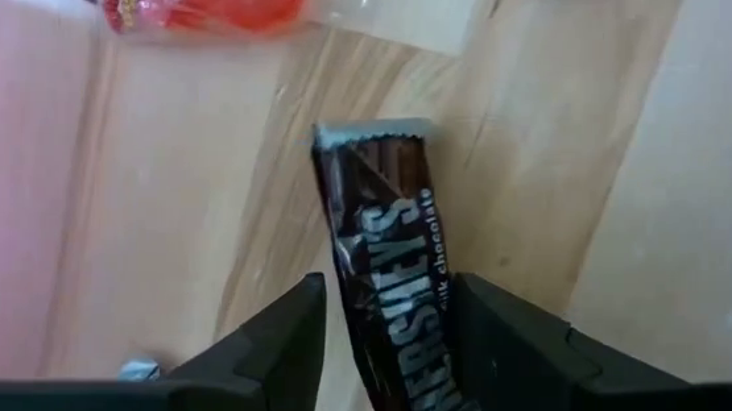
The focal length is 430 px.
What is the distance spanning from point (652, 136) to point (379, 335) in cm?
7.6

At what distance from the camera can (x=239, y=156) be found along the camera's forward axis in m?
0.114

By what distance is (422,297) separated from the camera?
3.73 inches

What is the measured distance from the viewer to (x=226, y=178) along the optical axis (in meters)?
0.116

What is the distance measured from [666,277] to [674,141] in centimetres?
3.1

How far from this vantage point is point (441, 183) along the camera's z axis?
0.107 meters

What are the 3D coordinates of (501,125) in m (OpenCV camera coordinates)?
(0.032, -0.019, 0.103)

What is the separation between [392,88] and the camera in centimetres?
10.6

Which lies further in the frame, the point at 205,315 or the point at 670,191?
the point at 205,315

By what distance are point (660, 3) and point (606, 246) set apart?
0.180 ft

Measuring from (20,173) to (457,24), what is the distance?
134 mm

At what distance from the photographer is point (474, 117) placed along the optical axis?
104 millimetres

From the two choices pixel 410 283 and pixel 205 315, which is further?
pixel 205 315

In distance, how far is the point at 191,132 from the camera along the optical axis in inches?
4.57

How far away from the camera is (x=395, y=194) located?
92mm

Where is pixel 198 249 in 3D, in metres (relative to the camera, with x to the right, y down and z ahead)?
(-0.048, 0.013, 0.119)

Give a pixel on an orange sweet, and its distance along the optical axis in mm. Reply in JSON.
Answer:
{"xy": [213, 0], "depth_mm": 108}
